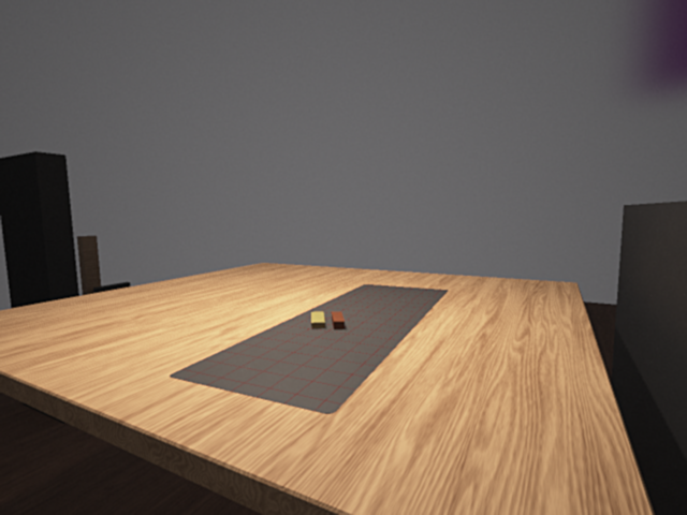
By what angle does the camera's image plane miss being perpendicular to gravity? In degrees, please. roughly 83 degrees
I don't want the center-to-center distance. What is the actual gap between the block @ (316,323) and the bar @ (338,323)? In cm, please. roughly 1.3 cm
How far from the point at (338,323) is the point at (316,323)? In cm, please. roughly 3.8 cm
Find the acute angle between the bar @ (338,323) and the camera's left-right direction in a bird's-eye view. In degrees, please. roughly 85 degrees
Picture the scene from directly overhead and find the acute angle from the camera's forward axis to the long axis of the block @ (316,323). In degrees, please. roughly 5 degrees
